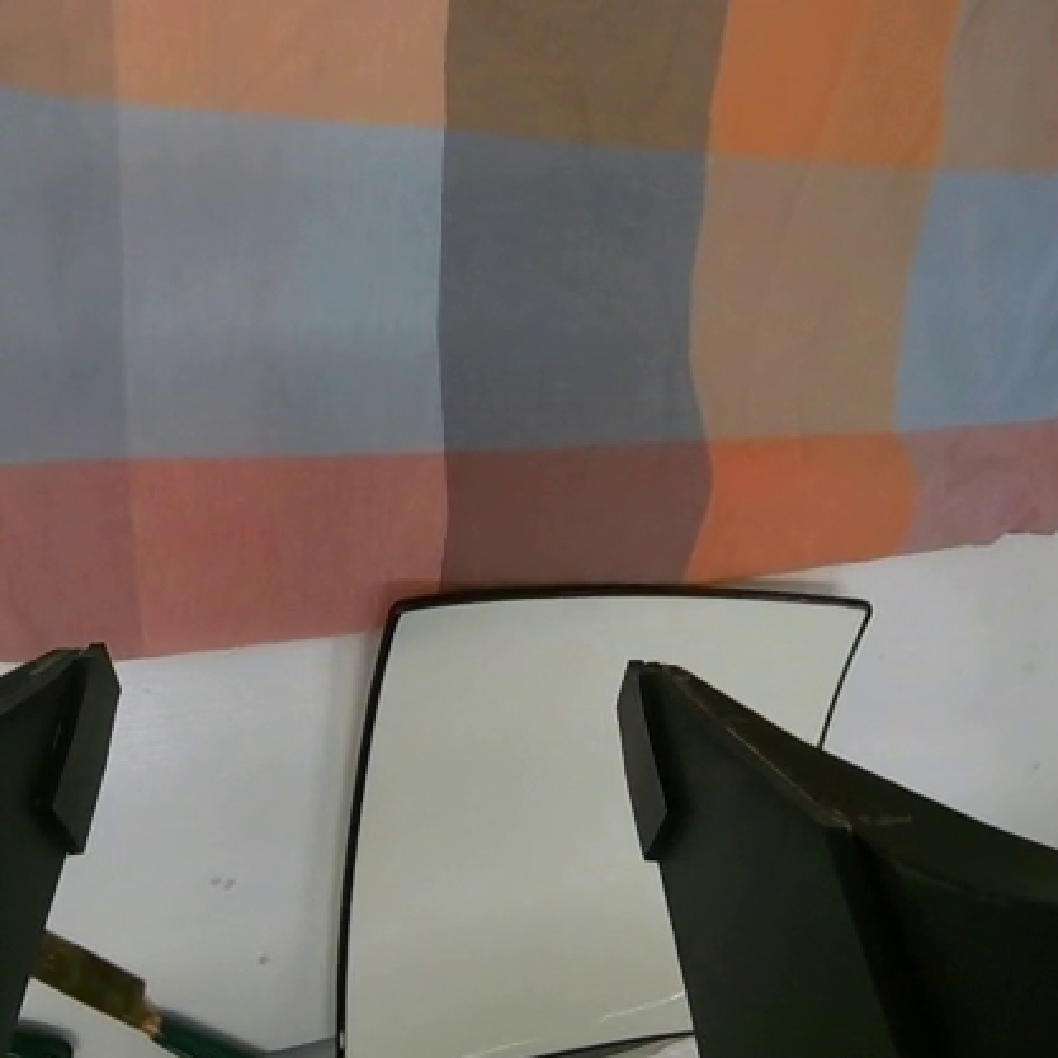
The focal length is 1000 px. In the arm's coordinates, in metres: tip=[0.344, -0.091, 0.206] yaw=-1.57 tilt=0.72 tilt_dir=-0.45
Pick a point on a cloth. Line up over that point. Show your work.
Cloth: pixel (359, 277)
Spot straight below the gripper: (179, 489)
Gap right in the image ≈ 0.058 m
Gap up in the image ≈ 0.065 m
Image right, in the arm's axes = (cos(yaw), sin(yaw)) = (cos(-1.57), sin(-1.57)) = (0.001, -1.000)
Image up, in the arm's axes = (-sin(yaw), cos(yaw)) = (1.000, 0.001)
Move = gap right * image right + gap up * image up = 0.058 * (0.001, -1.000) + 0.065 * (1.000, 0.001) = (0.065, -0.058) m
New position = tip + move = (0.344, -0.091) + (0.065, -0.058) = (0.409, -0.149) m
Distance to move = sqrt(0.065^2 + (-0.058)^2) = 0.087 m
Already lined up (within 0.02 m)? 0.087 >= 0.02, so no
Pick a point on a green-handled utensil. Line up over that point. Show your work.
Green-handled utensil: pixel (64, 965)
Spot straight below the gripper: (179, 489)
Gap right in the image ≈ -0.048 m
Gap up in the image ≈ -0.174 m
Image right, in the arm's axes = (cos(yaw), sin(yaw)) = (cos(-1.57), sin(-1.57)) = (0.001, -1.000)
Image up, in the arm's axes = (-sin(yaw), cos(yaw)) = (1.000, 0.001)
Move = gap right * image right + gap up * image up = -0.048 * (0.001, -1.000) + (-0.174) * (1.000, 0.001) = (-0.174, 0.048) m
New position = tip + move = (0.344, -0.091) + (-0.174, 0.048) = (0.170, -0.043) m
Distance to move = sqrt((-0.174)^2 + 0.048^2) = 0.180 m
Already lined up (within 0.02 m)? 0.180 >= 0.02, so no
